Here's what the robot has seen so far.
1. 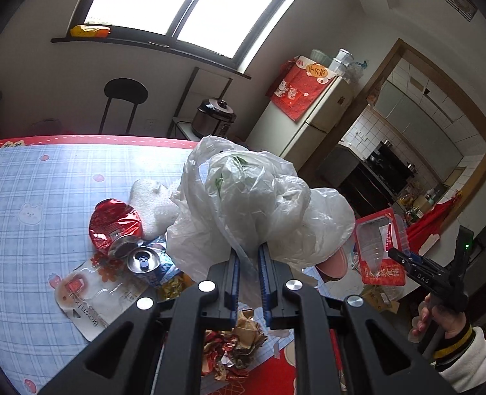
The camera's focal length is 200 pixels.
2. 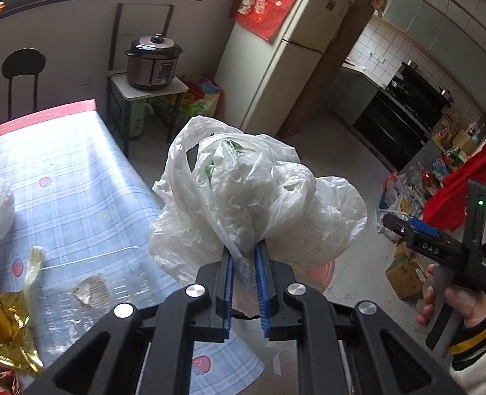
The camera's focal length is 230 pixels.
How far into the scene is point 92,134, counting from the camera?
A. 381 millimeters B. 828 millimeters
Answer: A
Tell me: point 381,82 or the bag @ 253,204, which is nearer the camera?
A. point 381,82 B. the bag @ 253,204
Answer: B
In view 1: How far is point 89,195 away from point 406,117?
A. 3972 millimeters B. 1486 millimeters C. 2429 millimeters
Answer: A
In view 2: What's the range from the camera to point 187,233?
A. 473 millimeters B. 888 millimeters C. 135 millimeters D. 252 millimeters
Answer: C
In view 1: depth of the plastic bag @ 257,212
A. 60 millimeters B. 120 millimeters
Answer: B
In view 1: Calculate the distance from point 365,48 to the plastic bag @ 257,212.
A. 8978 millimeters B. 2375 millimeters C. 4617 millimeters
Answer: B
